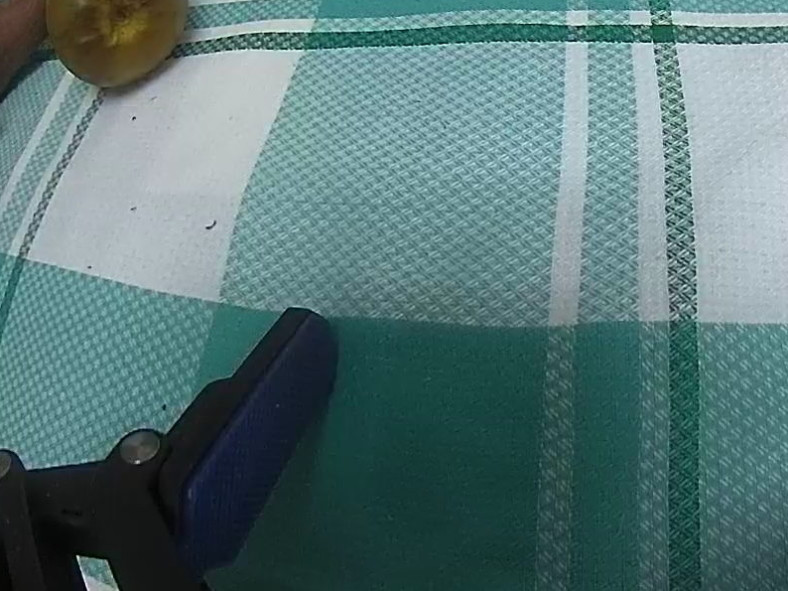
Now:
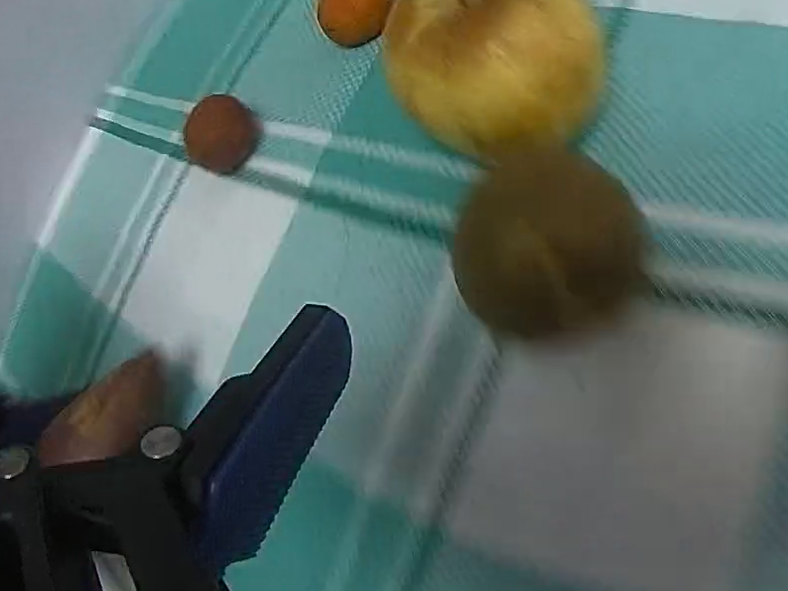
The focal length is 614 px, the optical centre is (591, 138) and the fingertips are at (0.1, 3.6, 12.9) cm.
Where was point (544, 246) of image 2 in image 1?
out of view
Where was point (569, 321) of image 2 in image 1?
[118, 48]
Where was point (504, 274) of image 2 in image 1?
[73, 6]
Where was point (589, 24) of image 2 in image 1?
out of view
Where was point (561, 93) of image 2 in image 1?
out of view
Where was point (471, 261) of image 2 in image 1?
[57, 5]
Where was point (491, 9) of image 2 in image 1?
out of view
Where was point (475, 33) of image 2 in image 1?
out of view
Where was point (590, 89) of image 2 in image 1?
out of view
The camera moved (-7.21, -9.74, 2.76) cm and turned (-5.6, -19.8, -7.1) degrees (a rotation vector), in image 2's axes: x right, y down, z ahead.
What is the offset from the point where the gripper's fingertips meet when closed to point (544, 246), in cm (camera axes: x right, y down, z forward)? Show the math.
Same point in image 1: out of view, so can't triangulate
Estimated depth ≈ 12.7 cm
Right of the camera = (x - centre x) * depth / focal length = (544 - 591) * 12.7 / 614 = -1.0 cm
Down from the camera = (y - centre y) * depth / focal length = (246 - 138) * 12.7 / 614 = 2.2 cm
From the fingertips = (right, down, depth) - fingertips = (-1.0, 2.2, 12.7) - (0.1, 3.6, 12.9) = (-1.1, -1.4, -0.2) cm
Would the fingertips close on that exact spot? maybe
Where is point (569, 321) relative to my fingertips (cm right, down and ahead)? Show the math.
Same point in image 1: (118, 48)
Lens distortion: too large to triangulate
Estimated depth ≈ 13.2 cm
Right of the camera ≈ -0.5 cm
Down from the camera ≈ 4.1 cm
From the fingertips = (right, down, depth) - fingertips = (-0.5, 4.1, 13.2) - (0.1, 3.6, 12.9) = (-0.6, 0.5, 0.3) cm
Would the fingertips close on that exact spot? yes
